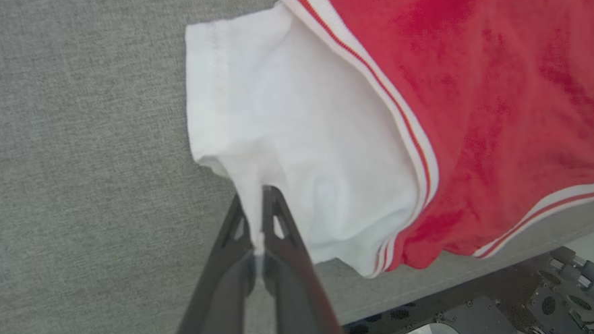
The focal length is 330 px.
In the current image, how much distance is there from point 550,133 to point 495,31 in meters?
0.07

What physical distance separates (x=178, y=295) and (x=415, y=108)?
5.54 inches

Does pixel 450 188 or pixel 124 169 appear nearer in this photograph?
pixel 124 169

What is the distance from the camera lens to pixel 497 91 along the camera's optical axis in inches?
7.41

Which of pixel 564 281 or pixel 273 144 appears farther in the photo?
pixel 564 281

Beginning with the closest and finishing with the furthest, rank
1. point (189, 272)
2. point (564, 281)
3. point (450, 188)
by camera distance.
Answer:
point (189, 272) → point (450, 188) → point (564, 281)

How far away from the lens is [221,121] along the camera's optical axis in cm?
14.2

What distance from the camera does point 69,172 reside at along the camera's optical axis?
12.3 cm

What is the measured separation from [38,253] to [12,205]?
0.073ft

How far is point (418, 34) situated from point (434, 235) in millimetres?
100

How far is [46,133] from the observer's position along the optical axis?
0.12 m

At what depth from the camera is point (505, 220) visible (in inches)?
7.57

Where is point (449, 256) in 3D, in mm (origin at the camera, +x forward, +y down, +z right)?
(199, 51, 86)

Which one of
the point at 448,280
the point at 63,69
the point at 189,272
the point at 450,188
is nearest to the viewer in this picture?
the point at 63,69

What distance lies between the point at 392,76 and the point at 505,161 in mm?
82

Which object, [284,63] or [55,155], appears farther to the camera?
[284,63]

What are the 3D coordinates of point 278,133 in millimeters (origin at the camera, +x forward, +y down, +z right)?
(147, -15, -8)

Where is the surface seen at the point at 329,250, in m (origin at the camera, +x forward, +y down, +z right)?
(0.158, 0.039, 0.015)

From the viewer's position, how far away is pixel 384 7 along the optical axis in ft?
0.54

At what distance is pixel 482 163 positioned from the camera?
18.7cm

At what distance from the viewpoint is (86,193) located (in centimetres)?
12.6

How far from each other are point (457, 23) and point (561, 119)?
88 mm

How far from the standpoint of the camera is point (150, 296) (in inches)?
5.47
